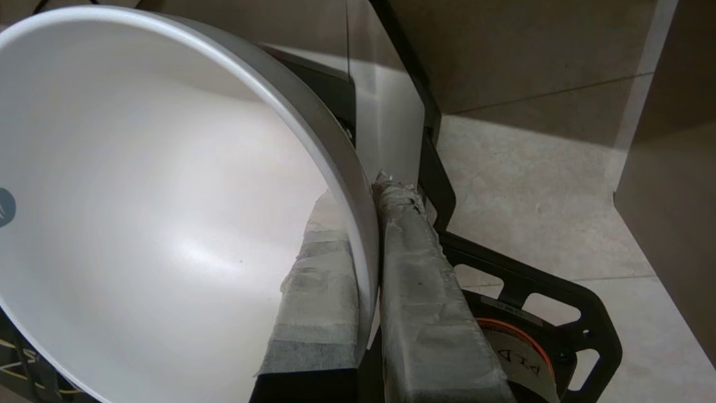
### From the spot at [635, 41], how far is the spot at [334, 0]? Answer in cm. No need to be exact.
Around 44 cm

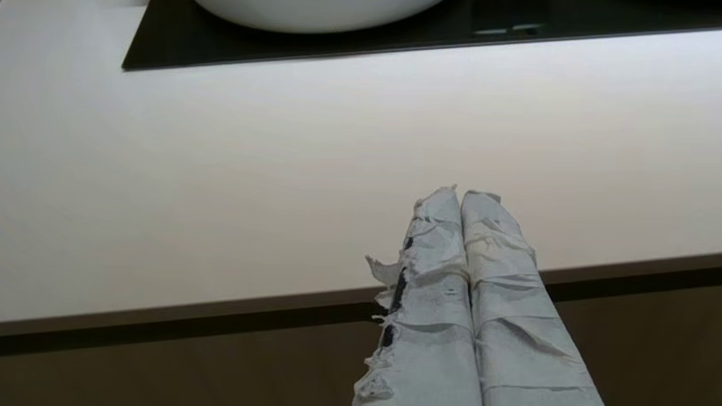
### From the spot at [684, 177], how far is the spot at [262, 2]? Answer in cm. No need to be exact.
Around 39 cm

